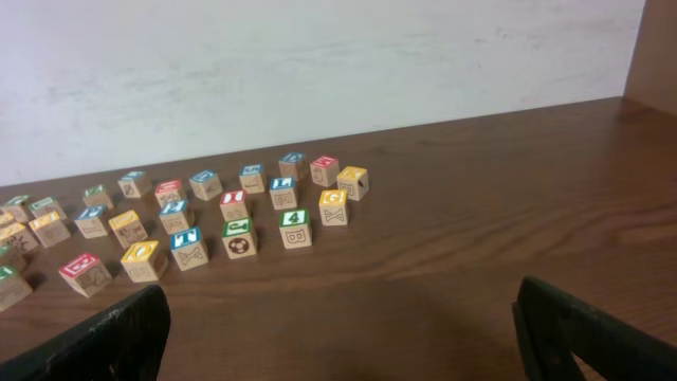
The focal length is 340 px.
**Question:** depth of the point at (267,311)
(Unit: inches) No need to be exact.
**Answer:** ~12 in.

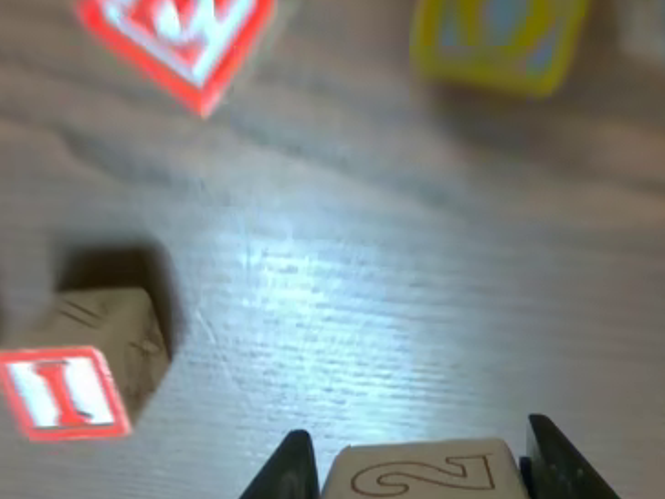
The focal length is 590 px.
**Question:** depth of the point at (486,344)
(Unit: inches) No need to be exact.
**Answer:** ~7 in.

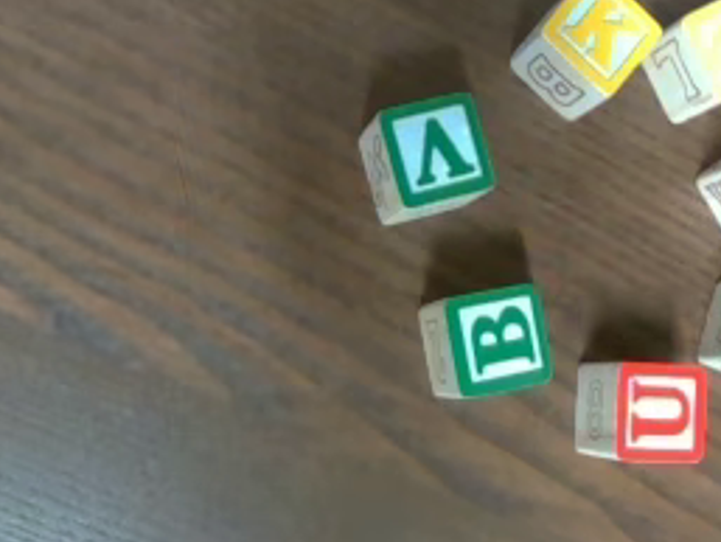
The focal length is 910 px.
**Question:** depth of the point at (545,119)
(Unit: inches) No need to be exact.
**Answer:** ~12 in.

